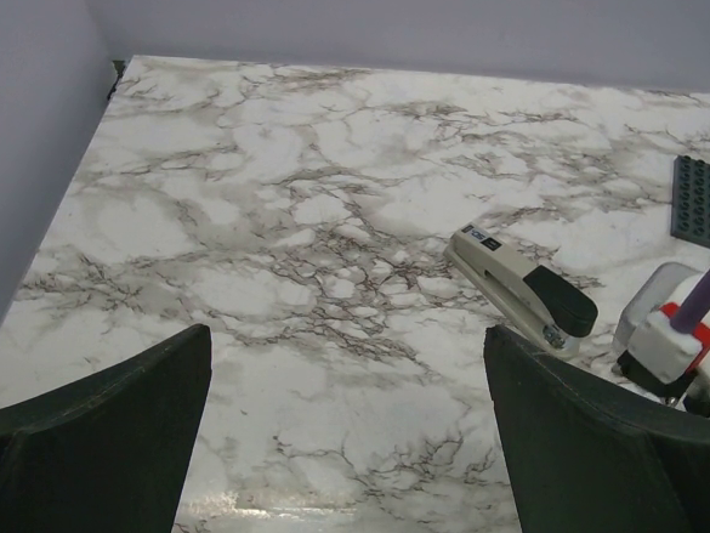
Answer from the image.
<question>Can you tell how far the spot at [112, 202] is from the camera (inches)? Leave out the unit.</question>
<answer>19.4</answer>
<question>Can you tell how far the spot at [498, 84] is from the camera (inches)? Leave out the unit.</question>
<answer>24.9</answer>
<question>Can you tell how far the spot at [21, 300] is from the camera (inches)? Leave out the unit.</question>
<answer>16.8</answer>
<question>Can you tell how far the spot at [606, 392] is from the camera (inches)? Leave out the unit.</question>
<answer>3.5</answer>
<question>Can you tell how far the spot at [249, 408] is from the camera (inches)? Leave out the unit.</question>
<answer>14.9</answer>
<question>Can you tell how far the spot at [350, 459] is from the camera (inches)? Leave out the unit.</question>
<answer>14.2</answer>
